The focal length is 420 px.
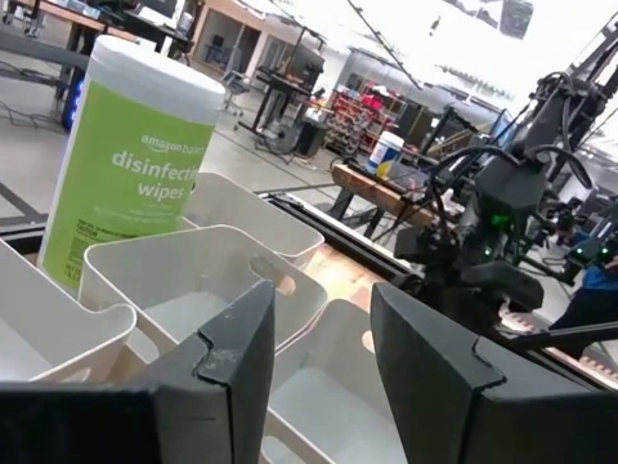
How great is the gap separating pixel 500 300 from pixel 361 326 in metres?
0.148

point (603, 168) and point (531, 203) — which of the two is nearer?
point (531, 203)

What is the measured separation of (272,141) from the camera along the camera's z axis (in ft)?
16.511

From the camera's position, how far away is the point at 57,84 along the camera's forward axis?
328.0 centimetres

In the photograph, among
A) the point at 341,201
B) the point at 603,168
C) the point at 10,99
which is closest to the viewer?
the point at 341,201

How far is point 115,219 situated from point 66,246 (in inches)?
1.97

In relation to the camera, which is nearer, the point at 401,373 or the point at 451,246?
the point at 401,373

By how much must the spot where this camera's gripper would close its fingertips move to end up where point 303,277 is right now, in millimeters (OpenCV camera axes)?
(-11, 25, 305)

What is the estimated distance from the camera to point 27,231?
0.373 metres

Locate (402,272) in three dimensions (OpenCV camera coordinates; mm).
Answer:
(177, 78, 804)

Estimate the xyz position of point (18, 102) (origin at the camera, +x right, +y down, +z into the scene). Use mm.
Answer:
(-2390, -1065, 3295)

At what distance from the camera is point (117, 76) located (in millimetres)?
285

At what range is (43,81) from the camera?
3.211 meters

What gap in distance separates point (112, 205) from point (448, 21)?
204.30 inches

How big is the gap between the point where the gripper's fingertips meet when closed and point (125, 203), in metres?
0.259

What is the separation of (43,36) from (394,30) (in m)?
3.561

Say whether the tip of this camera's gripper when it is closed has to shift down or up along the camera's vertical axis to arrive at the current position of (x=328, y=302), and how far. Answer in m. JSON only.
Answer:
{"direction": "down", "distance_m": 0.044}

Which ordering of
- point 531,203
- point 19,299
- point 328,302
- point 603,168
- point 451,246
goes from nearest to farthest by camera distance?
point 19,299 → point 328,302 → point 531,203 → point 451,246 → point 603,168

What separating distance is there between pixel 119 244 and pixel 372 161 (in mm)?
1892

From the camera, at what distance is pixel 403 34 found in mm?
4790

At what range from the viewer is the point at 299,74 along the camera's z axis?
16.426 ft

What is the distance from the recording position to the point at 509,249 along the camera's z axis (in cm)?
47.3

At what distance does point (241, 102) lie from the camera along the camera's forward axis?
16.635 ft

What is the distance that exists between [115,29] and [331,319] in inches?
148.81

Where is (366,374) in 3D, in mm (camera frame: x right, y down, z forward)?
(54, 134, 394)

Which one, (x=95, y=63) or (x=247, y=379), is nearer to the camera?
(x=247, y=379)

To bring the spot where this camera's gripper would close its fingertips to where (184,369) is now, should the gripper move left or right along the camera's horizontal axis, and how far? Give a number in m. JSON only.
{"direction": "left", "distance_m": 0.023}
